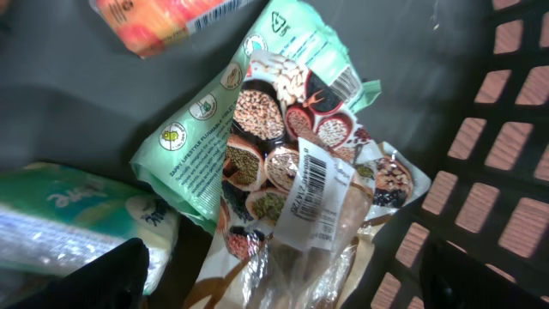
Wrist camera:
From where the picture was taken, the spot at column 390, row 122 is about 18 centimetres away.
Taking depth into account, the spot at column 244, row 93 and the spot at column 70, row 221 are 8 centimetres apart.
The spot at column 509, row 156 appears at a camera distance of 14 centimetres.
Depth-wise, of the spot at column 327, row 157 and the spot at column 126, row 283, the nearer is the spot at column 126, row 283.
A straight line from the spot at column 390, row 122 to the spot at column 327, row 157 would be 9 centimetres long.
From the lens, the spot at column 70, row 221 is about 10 centimetres away.
